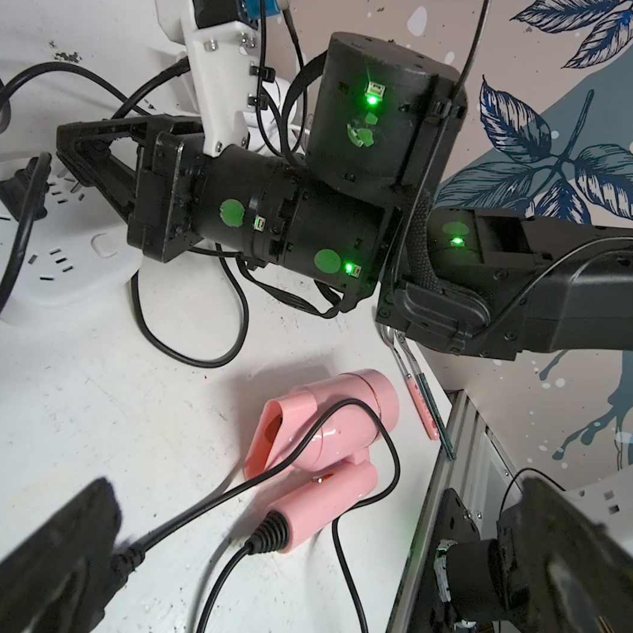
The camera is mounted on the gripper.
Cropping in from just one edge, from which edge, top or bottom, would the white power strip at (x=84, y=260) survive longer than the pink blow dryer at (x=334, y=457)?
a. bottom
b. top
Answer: a
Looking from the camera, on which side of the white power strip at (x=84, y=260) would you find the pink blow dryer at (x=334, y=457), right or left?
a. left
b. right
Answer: b
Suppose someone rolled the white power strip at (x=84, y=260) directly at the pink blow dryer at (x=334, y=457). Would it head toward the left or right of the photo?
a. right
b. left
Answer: a
